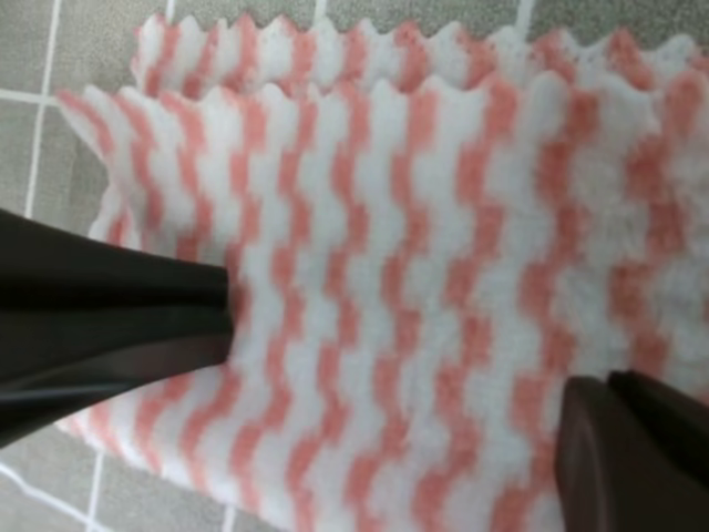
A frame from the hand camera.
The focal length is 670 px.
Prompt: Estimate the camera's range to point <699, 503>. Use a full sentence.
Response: In camera coordinates, point <699, 503> has a depth of 2.8 inches.

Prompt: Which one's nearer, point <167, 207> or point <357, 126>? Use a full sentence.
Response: Weighing point <167, 207> against point <357, 126> for camera distance, the nearer is point <357, 126>.

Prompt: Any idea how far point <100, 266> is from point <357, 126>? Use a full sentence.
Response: Going straight from point <100, 266> to point <357, 126> covers 2.4 inches.

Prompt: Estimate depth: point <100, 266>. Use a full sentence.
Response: Point <100, 266> has a depth from the camera of 4.8 inches.

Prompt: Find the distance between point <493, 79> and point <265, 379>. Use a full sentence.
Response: A straight line from point <493, 79> to point <265, 379> would be 3.2 inches long.

